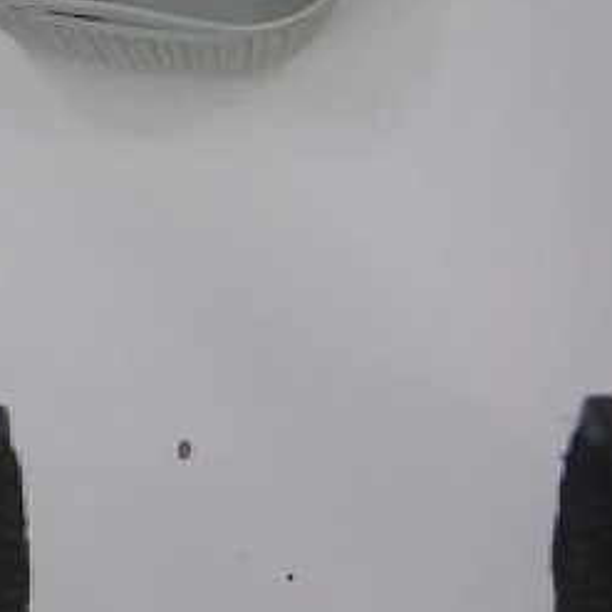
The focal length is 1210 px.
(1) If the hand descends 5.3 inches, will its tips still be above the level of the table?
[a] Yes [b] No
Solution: [a]
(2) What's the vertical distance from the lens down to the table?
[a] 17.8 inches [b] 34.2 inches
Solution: [a]
